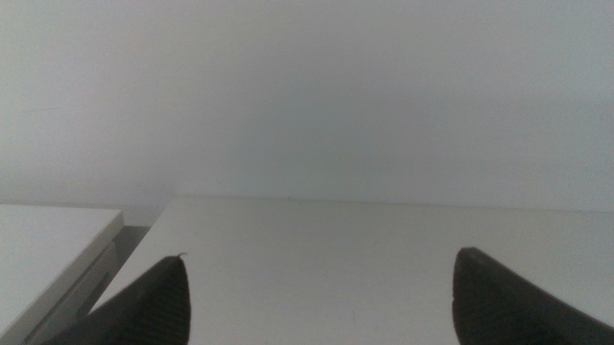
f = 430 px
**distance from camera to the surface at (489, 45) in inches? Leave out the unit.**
22.2

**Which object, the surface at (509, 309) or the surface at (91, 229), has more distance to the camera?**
surface at (91, 229)

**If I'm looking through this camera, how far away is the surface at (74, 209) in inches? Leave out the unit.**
24.5

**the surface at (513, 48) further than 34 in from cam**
no

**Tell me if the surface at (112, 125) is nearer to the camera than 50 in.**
yes

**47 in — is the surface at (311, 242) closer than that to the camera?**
yes

